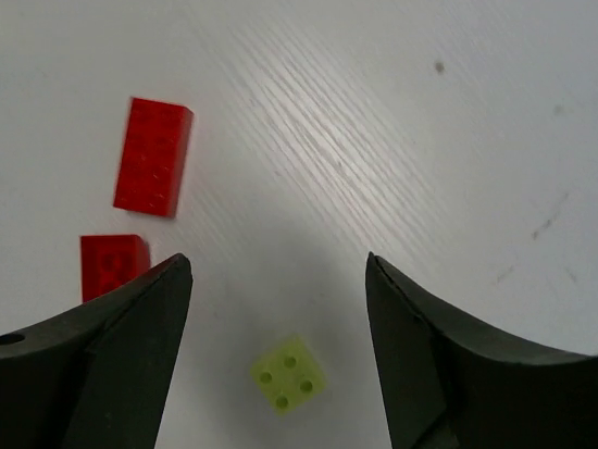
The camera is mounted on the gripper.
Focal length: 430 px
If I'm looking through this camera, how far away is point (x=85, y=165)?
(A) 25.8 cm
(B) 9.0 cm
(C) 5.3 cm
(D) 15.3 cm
A
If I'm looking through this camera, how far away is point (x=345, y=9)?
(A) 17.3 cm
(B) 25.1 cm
B
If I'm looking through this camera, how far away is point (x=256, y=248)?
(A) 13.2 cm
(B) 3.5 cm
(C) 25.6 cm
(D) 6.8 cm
C
